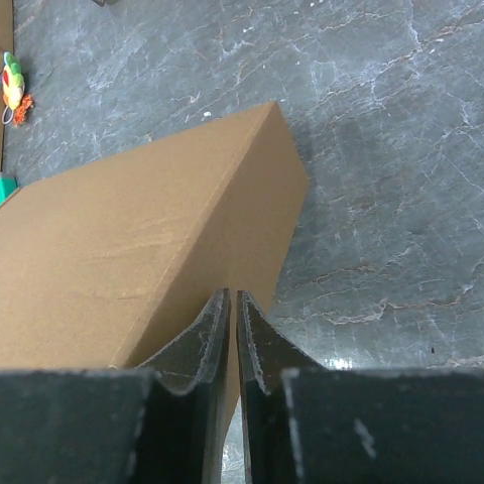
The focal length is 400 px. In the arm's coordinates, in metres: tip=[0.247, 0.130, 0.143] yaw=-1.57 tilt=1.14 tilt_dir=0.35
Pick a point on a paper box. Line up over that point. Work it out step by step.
Paper box: at (105, 256)
Spot straight below the gripper: (353, 300)
Error right in the image ≈ -0.059 m
Error up in the image ≈ 0.018 m
Image right, in the arm's axes = (cos(yaw), sin(yaw)) = (cos(-1.57), sin(-1.57)) = (0.001, -1.000)
Image up, in the arm's axes = (-sin(yaw), cos(yaw)) = (1.000, 0.001)
Move = error right × image right + error up × image up = -0.059 × (0.001, -1.000) + 0.018 × (1.000, 0.001) = (0.018, 0.059) m
Target = tip + move = (0.247, 0.130) + (0.018, 0.059) = (0.265, 0.189) m
Distance to move = √(0.018² + 0.059²) = 0.062 m
Lined up before the move (within 0.02 m)? 0.062 ≥ 0.02, so no
